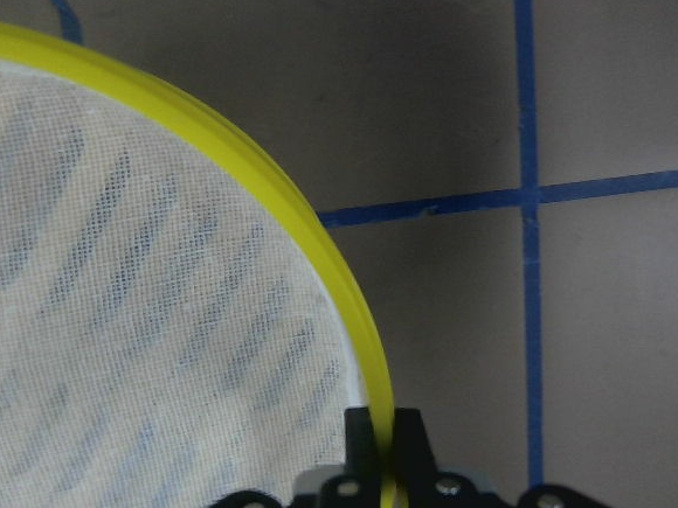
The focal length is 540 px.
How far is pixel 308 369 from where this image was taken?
0.17 metres

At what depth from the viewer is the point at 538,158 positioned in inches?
11.91

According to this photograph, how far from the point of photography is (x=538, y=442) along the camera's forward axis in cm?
34.0

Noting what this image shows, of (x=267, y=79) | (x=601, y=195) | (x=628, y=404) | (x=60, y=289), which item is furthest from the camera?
(x=628, y=404)

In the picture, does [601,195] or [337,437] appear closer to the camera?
[337,437]

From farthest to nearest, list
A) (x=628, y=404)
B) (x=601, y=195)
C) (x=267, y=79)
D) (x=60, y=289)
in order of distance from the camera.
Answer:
(x=628, y=404), (x=601, y=195), (x=267, y=79), (x=60, y=289)

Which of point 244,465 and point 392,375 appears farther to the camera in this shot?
point 392,375

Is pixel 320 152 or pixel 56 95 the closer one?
pixel 56 95

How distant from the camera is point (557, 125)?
299mm

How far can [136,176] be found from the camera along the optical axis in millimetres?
148

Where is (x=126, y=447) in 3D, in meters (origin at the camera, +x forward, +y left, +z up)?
(0.171, 0.067, -0.061)

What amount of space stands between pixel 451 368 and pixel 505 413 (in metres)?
0.05

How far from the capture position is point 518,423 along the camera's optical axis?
13.26 inches

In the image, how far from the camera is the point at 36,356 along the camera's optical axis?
0.534 feet

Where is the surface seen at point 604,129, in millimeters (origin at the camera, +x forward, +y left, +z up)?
(301, -148, 70)

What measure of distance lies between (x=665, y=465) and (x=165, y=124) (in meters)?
0.37

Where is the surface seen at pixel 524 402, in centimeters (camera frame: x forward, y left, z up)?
(33.4, -11.4, -9.1)

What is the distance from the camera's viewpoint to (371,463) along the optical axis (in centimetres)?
12.8

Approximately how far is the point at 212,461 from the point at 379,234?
0.17m

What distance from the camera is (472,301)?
318 mm

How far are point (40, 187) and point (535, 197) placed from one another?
0.822 ft

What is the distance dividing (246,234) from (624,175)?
9.68 inches

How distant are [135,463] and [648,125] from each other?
30.3 cm
